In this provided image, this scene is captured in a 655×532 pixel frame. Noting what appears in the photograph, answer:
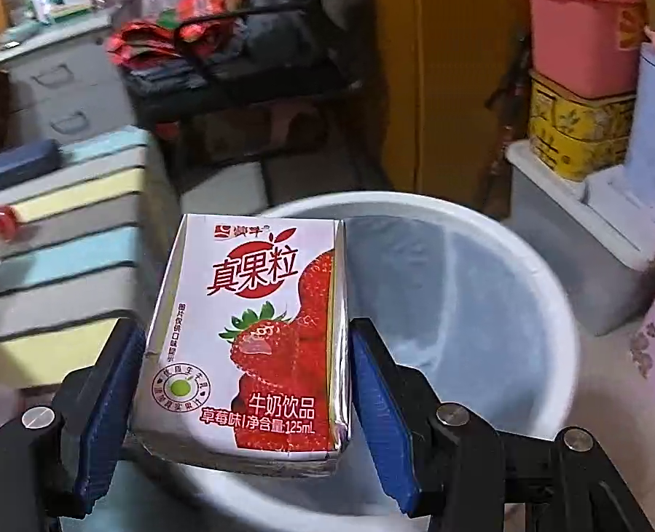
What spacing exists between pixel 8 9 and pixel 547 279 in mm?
1646

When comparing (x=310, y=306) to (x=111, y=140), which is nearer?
(x=310, y=306)

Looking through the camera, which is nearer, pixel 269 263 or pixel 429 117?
pixel 269 263

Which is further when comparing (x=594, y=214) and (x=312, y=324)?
(x=594, y=214)

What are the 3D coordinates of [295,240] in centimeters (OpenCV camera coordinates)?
(-0.9, -0.7, 12.4)

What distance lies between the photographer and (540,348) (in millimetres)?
236

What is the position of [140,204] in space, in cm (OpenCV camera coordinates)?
(-16.2, -5.2, 36.5)

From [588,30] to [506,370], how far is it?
639mm

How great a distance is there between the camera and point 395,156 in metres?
1.018

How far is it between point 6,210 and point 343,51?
73.5cm

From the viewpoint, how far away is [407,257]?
34.1 cm

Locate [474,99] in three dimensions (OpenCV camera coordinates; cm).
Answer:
(31.5, -32.8, 84.4)

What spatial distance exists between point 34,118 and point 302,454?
117.6 cm

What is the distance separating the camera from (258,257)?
4.73 inches

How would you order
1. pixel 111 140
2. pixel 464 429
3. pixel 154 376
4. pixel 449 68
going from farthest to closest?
pixel 449 68, pixel 111 140, pixel 154 376, pixel 464 429

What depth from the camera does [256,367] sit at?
10.4 centimetres

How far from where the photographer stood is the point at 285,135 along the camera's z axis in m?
1.379

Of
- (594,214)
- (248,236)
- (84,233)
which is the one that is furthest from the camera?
(594,214)

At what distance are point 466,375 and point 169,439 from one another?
27.8 centimetres

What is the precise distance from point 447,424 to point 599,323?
882 mm

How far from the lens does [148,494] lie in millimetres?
192

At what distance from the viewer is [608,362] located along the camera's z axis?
75.6 cm

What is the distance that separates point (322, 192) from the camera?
4.003 ft
